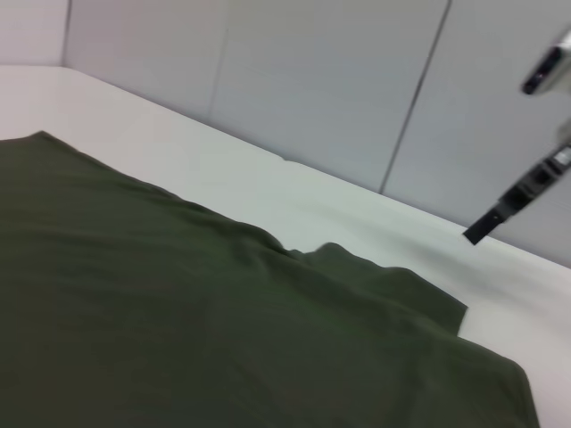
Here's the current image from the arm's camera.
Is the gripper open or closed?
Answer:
The gripper is open, with its tips apart.
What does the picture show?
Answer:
A dark green piece of cloth lies on a white surface in front of a pale panelled wall, with dark gripper tips at the right edge.
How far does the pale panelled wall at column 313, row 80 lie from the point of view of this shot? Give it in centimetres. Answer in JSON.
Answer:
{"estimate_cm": 95.1}
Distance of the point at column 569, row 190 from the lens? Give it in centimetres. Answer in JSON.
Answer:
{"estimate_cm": 81.7}
